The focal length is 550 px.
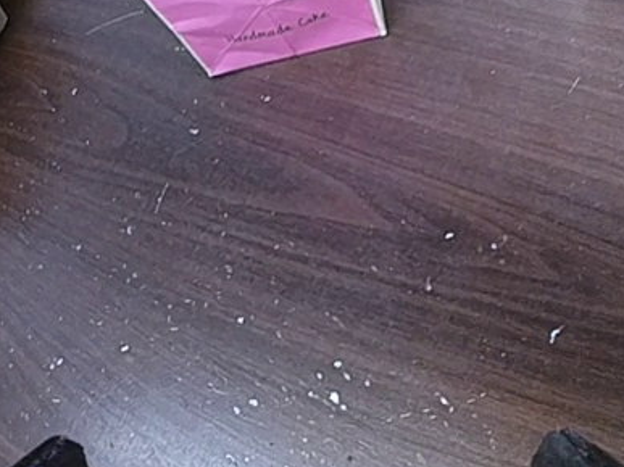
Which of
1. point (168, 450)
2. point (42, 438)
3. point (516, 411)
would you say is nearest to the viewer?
point (516, 411)

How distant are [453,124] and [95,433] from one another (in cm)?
25.5

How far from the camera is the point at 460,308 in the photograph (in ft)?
0.78

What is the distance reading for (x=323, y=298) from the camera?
10.25 inches

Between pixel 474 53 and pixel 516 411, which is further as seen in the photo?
pixel 474 53

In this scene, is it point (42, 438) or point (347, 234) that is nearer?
point (347, 234)

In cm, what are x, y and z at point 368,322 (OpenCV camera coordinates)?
(2.6, 4.1, 25.0)

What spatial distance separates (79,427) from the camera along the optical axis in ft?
0.92

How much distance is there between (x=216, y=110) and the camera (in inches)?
12.34

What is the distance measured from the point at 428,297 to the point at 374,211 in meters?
0.05

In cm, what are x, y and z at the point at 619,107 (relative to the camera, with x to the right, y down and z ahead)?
(15.3, -6.0, 23.7)

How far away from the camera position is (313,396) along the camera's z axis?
0.25m

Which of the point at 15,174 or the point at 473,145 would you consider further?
the point at 15,174

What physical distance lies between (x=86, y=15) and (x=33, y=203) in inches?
6.35

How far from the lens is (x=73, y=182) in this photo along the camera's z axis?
1.102 feet

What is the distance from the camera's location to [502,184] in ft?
0.81

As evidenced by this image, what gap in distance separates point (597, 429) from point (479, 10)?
0.22m

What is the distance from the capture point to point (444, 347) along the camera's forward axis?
0.773ft

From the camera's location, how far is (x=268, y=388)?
0.839ft

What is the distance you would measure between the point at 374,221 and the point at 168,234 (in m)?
0.12

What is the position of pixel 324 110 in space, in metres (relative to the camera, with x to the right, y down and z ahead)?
(0.007, -0.066, 0.290)

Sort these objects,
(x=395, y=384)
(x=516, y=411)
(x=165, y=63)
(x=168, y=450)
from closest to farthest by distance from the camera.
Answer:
(x=516, y=411) < (x=395, y=384) < (x=168, y=450) < (x=165, y=63)

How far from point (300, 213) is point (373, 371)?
87mm
